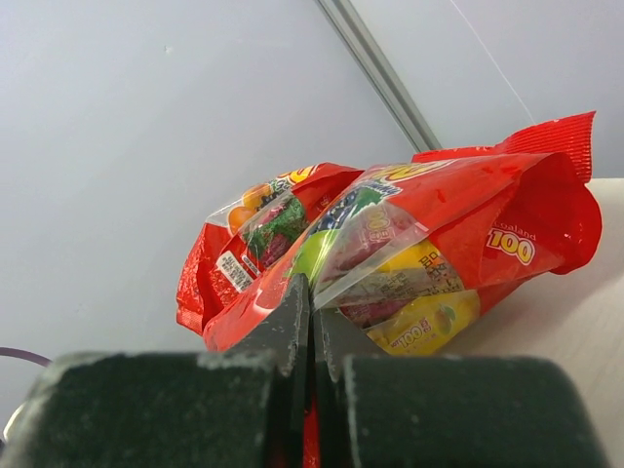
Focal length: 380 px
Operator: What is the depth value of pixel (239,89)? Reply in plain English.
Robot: The distance between the lens and pixel (239,89) is 53.3 cm.
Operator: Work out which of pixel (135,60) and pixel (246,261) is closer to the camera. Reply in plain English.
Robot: Between pixel (135,60) and pixel (246,261), the one more in the foreground is pixel (246,261).
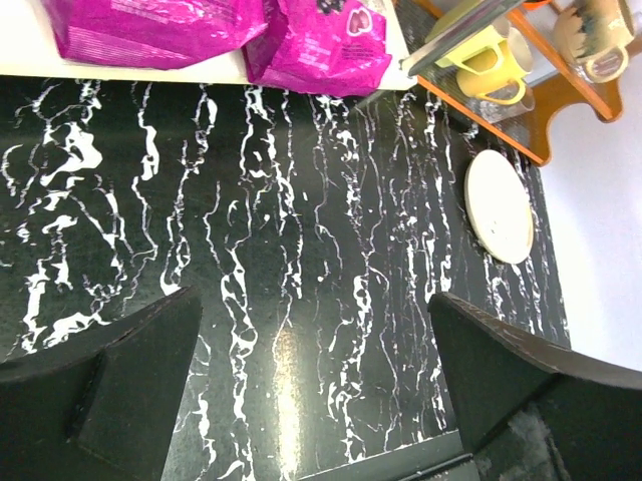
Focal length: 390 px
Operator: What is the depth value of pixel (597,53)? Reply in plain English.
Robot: The distance between the lens and pixel (597,53) is 57.9 cm.
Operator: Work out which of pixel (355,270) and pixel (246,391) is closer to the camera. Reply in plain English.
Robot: Between pixel (355,270) and pixel (246,391), the one more in the foreground is pixel (246,391).
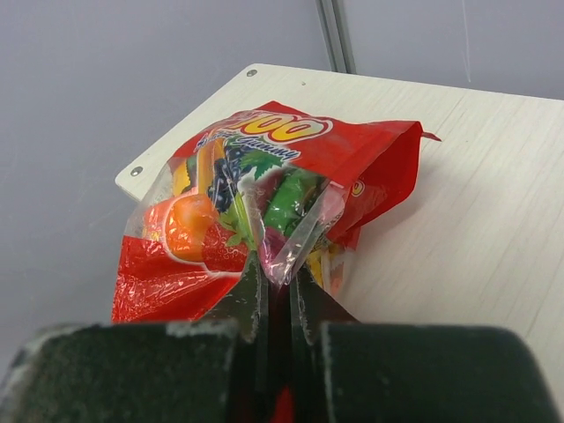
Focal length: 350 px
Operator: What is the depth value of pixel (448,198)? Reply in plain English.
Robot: The distance between the lens and pixel (448,198) is 18.8 cm.
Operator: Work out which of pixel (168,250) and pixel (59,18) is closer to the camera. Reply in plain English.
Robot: Between pixel (168,250) and pixel (59,18), the one more in the foreground is pixel (168,250).
